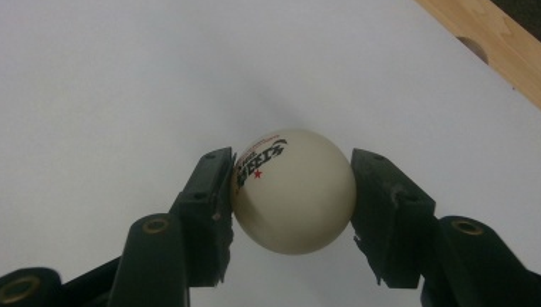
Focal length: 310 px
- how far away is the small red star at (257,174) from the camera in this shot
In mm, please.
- I'd say 88mm.
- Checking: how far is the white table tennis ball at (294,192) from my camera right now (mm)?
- Somewhere near 85mm.
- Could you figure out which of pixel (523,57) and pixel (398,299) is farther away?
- Pixel (523,57) is more distant.
